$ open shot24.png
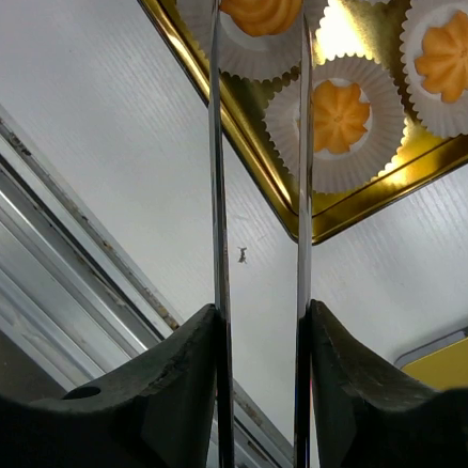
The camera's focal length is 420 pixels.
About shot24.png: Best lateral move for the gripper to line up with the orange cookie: right.
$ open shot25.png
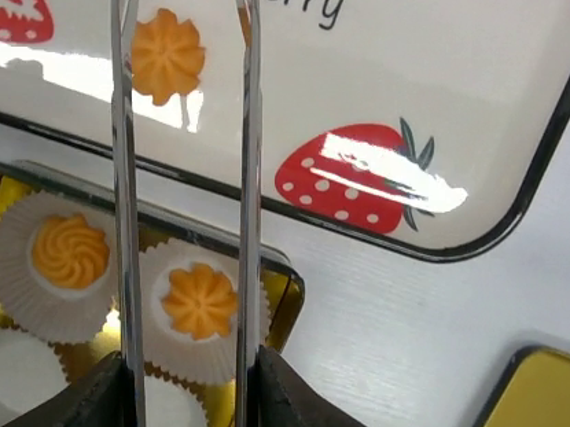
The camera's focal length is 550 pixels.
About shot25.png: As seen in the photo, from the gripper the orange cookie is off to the left.
